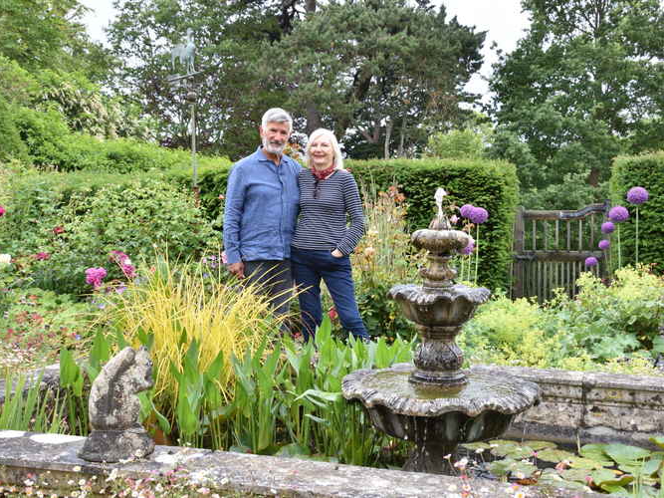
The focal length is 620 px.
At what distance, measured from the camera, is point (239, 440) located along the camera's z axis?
96.9 inches

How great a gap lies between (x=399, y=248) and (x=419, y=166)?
255cm

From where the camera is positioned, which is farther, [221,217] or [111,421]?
[221,217]

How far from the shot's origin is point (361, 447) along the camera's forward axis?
253 centimetres

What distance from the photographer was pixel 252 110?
831 inches

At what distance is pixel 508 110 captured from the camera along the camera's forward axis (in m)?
18.8

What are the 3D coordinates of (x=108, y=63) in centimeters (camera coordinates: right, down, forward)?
(-858, -711, 2380)

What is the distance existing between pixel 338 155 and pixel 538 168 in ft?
47.3

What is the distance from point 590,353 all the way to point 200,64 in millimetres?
18895

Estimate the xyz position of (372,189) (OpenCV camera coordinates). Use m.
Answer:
(0.48, -0.69, 7.23)

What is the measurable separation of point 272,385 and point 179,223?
4367 mm

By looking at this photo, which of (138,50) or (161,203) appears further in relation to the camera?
(138,50)

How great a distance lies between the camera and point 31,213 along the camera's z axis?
25.8ft

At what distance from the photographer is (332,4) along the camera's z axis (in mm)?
17875

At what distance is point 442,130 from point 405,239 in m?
14.2

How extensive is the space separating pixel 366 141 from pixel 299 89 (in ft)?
12.9

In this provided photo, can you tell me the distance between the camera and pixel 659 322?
507cm

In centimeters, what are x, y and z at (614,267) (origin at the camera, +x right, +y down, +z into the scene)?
(384, 25, 837)

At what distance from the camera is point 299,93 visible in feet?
56.8

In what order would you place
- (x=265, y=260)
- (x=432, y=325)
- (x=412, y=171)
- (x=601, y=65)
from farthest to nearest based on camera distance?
(x=601, y=65) → (x=412, y=171) → (x=265, y=260) → (x=432, y=325)

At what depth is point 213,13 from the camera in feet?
71.1

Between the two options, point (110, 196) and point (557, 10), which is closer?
point (110, 196)

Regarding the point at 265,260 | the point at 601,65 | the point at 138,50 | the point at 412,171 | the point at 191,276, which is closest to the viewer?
the point at 265,260
